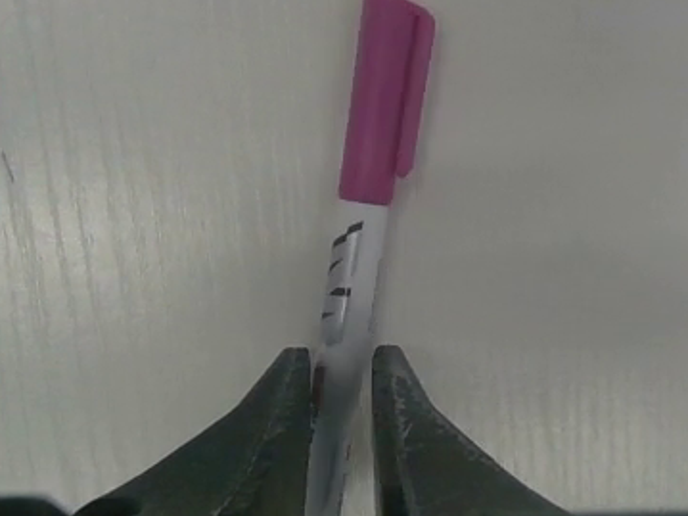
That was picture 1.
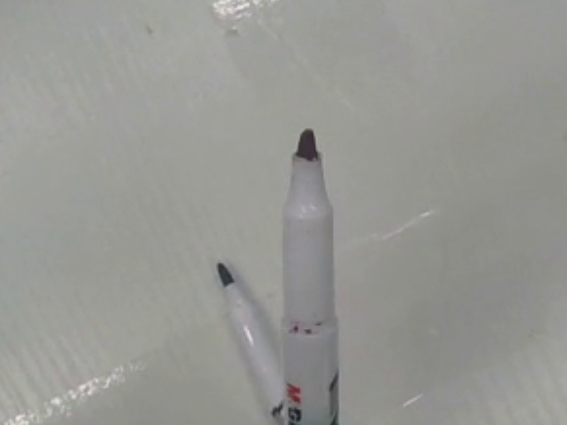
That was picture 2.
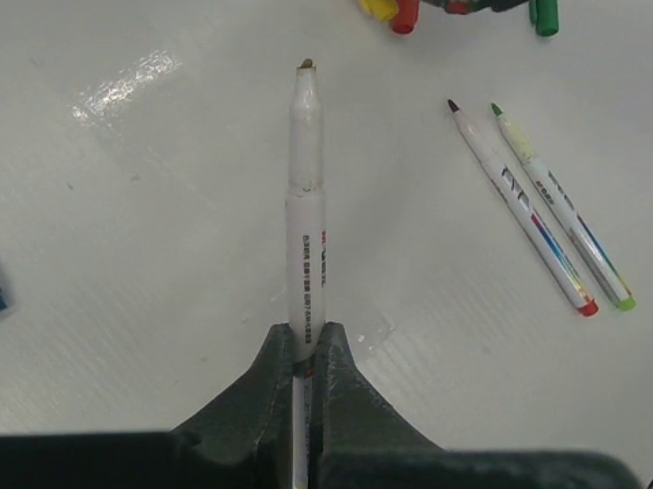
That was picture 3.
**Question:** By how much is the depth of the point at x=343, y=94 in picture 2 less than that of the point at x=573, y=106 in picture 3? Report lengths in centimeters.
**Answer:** 6.8

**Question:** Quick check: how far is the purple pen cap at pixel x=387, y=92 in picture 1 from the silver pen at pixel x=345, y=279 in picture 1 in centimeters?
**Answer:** 3.7

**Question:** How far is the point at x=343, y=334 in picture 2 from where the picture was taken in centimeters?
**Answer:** 22.3

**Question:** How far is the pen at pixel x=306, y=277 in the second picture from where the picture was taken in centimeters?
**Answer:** 12.2

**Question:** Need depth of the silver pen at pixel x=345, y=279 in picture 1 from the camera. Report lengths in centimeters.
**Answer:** 14.9

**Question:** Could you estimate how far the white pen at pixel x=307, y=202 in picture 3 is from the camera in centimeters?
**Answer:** 13.0

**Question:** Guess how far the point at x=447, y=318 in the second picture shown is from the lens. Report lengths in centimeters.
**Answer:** 22.4

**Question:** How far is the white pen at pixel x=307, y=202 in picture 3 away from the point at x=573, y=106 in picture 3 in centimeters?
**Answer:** 23.2

